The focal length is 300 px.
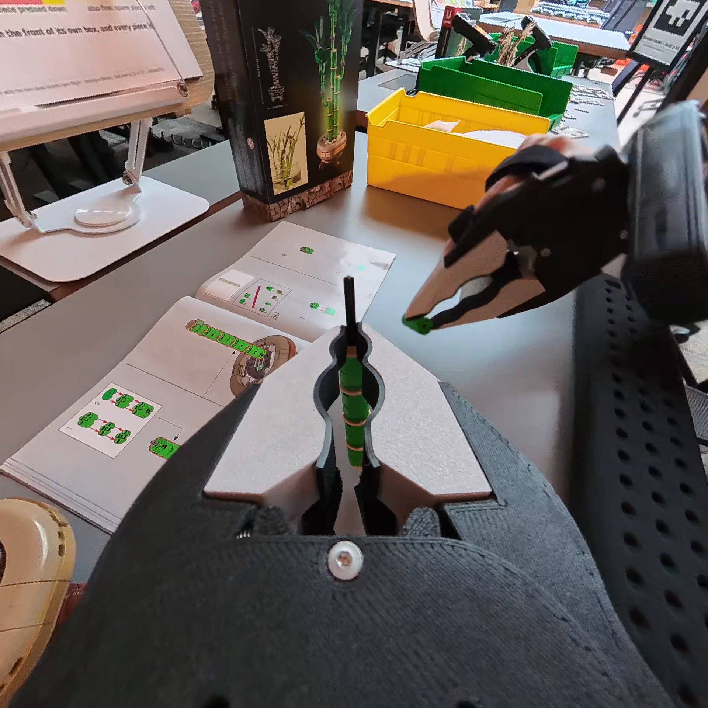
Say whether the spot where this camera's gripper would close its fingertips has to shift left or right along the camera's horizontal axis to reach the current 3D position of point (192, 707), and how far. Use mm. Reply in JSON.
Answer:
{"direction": "left", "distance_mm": 19}

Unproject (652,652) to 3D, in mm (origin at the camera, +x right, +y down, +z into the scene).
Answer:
(165, 166, 165)

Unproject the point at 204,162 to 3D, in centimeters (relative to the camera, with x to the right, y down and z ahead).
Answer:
(-26.7, -34.1, 52.9)

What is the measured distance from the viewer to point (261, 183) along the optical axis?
1.292 ft

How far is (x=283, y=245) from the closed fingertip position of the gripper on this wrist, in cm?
29.6

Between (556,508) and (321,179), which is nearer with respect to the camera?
(556,508)

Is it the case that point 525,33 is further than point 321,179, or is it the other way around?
point 525,33

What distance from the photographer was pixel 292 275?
36.4 centimetres

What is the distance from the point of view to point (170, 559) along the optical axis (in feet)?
0.177

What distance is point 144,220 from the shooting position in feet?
1.305

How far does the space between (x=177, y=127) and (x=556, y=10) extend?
336.2 cm

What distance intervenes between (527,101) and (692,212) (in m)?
0.668

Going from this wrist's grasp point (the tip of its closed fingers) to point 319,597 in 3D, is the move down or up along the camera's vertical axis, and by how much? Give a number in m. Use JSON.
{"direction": "down", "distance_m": 0.052}

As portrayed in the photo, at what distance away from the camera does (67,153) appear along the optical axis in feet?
5.932

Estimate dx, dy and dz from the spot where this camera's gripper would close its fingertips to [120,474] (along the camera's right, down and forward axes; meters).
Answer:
(-0.166, 0.100, 0.060)

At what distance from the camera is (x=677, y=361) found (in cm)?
30.9

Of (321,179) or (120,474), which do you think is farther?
(321,179)

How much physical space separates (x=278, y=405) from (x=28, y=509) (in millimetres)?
175

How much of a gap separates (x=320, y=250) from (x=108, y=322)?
0.818 feet

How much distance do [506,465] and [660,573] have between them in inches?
9.01

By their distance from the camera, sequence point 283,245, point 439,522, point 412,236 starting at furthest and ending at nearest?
1. point 412,236
2. point 283,245
3. point 439,522

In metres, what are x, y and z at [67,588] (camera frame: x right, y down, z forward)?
(-0.155, 0.127, 0.161)

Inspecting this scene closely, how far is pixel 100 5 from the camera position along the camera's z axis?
0.266 m

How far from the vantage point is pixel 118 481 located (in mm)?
209

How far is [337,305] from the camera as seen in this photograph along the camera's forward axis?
33.9 cm

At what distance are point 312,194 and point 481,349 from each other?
0.345 m

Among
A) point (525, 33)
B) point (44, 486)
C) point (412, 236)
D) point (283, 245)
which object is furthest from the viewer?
point (525, 33)
